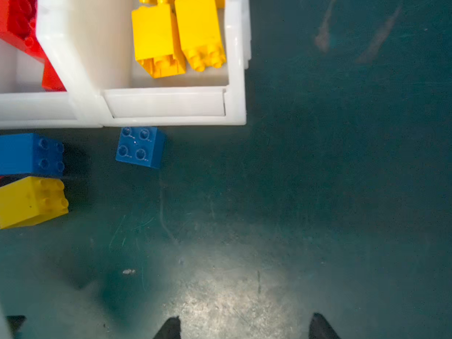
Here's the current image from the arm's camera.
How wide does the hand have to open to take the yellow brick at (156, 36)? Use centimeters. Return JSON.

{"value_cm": 3.6}

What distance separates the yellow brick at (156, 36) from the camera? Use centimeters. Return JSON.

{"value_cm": 19.7}

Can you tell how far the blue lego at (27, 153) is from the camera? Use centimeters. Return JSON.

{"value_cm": 20.6}

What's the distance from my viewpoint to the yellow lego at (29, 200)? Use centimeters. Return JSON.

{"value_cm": 20.5}

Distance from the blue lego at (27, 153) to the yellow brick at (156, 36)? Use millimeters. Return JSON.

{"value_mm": 142}

